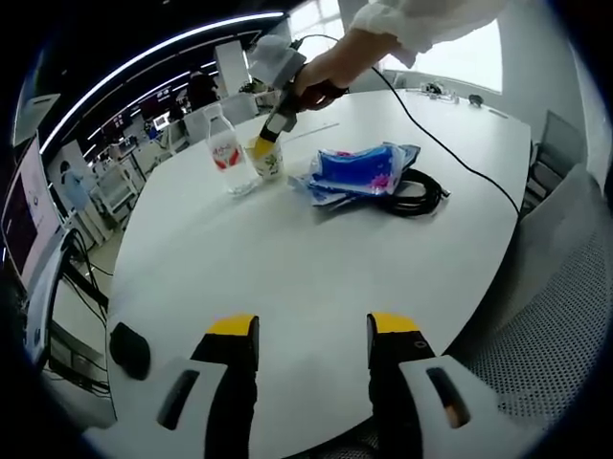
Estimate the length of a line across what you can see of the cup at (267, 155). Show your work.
Physical span: about 5.8 cm
Edges: (252, 165), (280, 149)
Span in pixels = sqrt((280 - 252)^2 + (165 - 149)^2) = 32 px
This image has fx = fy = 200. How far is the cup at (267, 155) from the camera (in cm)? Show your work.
Distance = focal length * physical span / span in pixels = 200 * 5.8 / 32 = 36.2 cm
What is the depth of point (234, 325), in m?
0.09
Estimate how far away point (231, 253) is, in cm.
25.6
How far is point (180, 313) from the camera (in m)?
0.20
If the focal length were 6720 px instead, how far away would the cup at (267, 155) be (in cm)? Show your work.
Distance = focal length * physical span / span in pixels = 6720 * 5.8 / 32 = 1218.0 cm
